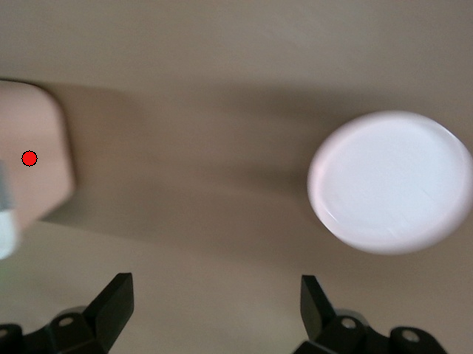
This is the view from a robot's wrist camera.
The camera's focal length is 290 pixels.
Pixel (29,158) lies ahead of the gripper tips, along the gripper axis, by nine inches.
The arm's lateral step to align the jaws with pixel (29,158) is ten inches left.
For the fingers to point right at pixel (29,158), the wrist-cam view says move up.
